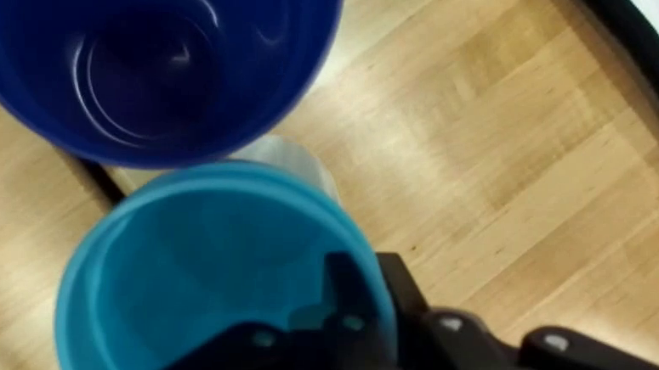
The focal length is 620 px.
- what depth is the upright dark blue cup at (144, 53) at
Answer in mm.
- About 270 millimetres.
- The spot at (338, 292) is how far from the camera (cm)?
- About 14.6 centimetres.
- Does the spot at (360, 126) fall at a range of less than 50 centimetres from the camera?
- Yes.
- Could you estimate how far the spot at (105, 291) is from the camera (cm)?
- About 16.6 centimetres.
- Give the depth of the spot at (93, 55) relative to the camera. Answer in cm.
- About 26.2 centimetres.
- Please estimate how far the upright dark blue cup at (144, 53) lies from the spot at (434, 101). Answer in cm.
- About 14.0 centimetres.
